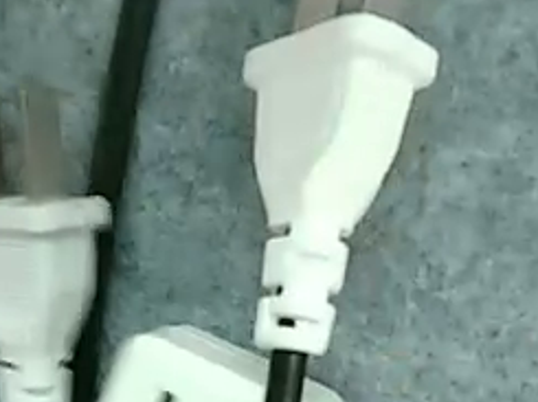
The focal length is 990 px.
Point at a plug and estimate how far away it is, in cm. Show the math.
Position in the image: (337, 82)
Edge pixels: (254, 112), (389, 166)
Size in the image = sqrt((389 - 254)^2 + (166 - 112)^2) = 145 px
Real size: about 1.9 cm
Depth = focal length * real size / size in the image = 990 * 1.9 / 145 = 13.0 cm
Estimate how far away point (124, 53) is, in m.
0.142
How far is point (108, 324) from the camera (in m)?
0.151
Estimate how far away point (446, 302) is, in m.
0.138
